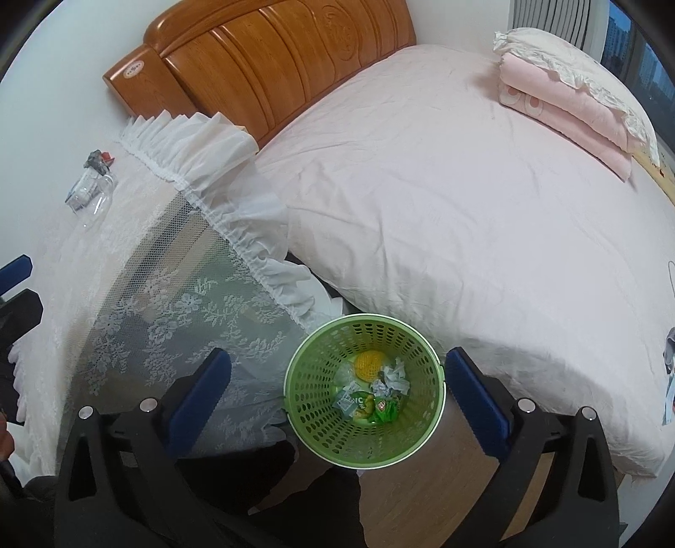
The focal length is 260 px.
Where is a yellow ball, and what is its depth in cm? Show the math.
Pixel: (369, 365)
Opposite edges: (355, 358), (380, 369)
Size in pixels = √((380 - 355)² + (369 - 358)²) = 27 px
True size ≈ 6.8 cm
Depth = focal length × true size / size in pixels = 260 × 6.8 / 27 = 65.5 cm
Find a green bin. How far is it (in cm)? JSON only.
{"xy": [365, 392], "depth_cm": 59.2}
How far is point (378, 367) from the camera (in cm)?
60.8
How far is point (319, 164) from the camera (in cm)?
63.1
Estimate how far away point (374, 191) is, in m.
0.567
